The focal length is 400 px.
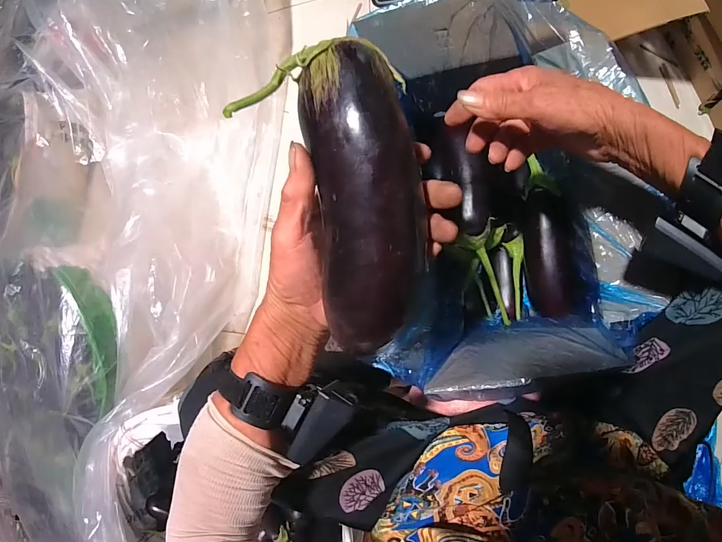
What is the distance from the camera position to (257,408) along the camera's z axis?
25.9 cm

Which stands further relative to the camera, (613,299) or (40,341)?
(40,341)

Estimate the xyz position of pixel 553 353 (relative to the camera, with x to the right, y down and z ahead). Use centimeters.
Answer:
(16.9, 6.7, 31.3)

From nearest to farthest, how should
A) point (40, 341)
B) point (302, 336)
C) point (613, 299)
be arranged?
point (302, 336) < point (613, 299) < point (40, 341)

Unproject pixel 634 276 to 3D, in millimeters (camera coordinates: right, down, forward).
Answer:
(257, -1, 310)

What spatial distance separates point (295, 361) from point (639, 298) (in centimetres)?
31.2

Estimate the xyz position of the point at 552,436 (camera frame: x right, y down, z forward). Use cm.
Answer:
(19.2, 15.5, 33.5)

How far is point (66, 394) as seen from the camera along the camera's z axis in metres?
0.628

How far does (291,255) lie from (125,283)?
617mm

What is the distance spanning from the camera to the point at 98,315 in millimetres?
681

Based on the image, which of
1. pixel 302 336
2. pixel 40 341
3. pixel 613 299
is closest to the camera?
pixel 302 336

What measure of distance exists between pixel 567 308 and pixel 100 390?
0.840m

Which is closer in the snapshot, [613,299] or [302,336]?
[302,336]

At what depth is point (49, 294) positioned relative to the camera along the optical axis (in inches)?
26.56

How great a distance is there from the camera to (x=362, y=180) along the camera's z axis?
0.217 m

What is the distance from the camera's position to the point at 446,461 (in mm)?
376

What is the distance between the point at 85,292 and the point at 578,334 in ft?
2.775

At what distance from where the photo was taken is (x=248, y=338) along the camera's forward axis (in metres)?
0.269

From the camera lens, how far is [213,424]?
26.2 centimetres

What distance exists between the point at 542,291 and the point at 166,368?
688 mm

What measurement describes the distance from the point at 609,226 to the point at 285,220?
297 mm

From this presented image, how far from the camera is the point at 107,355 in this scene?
68.0 centimetres
